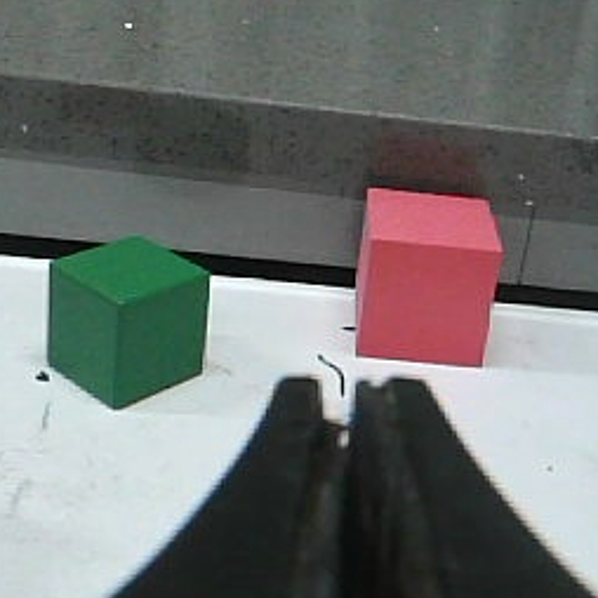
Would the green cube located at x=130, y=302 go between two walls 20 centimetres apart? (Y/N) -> Y
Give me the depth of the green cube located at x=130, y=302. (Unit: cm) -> ~44.9 centimetres
